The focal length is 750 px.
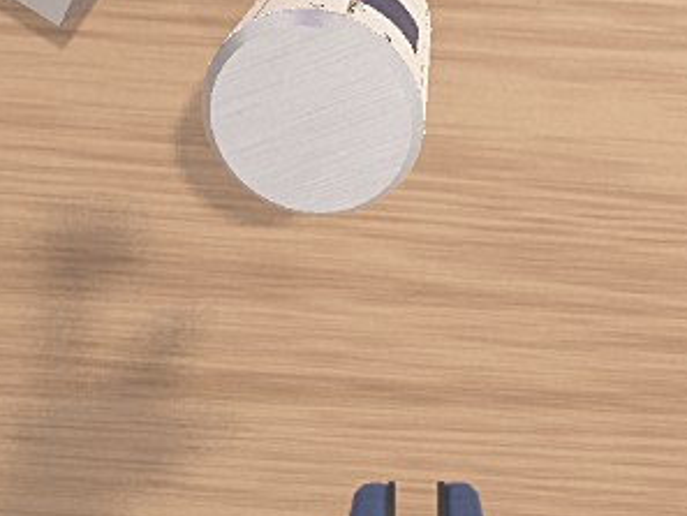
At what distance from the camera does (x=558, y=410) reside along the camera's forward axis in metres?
0.46

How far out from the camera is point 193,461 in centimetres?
51.5

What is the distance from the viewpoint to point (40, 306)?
45.3 centimetres

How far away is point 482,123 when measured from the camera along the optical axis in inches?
14.03

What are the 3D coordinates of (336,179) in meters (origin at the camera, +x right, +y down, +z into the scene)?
(-0.002, -0.027, 0.258)

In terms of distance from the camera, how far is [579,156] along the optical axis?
0.36m

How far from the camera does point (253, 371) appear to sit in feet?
1.52

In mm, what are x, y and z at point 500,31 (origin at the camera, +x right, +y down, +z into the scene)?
(71, -102, 330)

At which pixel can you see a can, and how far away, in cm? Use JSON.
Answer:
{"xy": [324, 84], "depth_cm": 23.9}

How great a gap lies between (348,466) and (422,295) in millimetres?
149

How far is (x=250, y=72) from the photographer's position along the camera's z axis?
240mm

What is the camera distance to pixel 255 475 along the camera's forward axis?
0.52 meters
